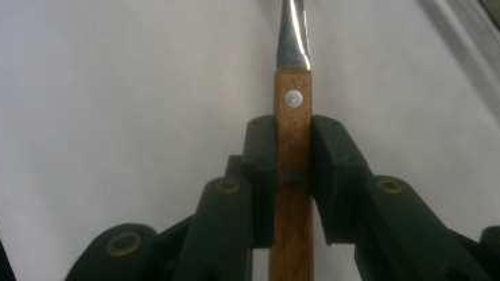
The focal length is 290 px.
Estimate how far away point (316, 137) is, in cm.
8.3
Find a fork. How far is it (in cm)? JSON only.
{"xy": [293, 124], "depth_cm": 8.6}
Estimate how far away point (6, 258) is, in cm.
12.8
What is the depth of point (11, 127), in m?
0.13
